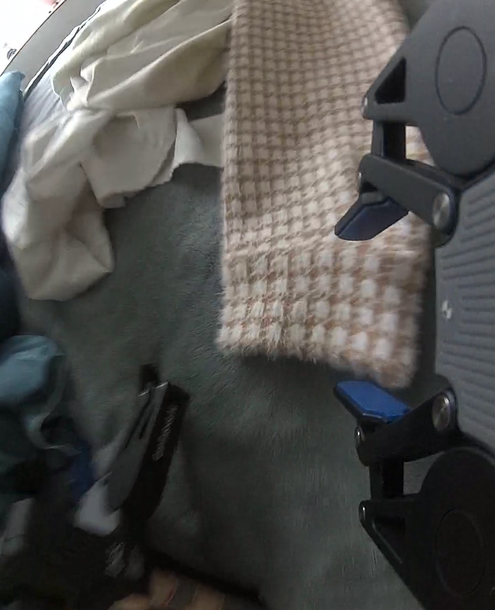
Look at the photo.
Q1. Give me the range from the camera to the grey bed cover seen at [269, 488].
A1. Approximately 17.0 centimeters

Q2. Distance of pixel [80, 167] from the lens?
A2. Approximately 26.1 centimeters

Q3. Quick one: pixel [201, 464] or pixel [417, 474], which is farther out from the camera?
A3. Pixel [201, 464]

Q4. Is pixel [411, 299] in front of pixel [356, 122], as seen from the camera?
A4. Yes

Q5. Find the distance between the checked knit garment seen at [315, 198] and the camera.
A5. Approximately 17.8 centimeters

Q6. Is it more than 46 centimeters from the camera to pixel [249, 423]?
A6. No

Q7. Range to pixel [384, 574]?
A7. Approximately 12.6 centimeters

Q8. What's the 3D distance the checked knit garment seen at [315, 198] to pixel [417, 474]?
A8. Approximately 15.2 centimeters

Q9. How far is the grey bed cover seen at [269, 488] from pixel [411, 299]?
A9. Approximately 12.5 centimeters

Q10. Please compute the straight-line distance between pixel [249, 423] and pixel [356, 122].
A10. Approximately 18.6 centimeters

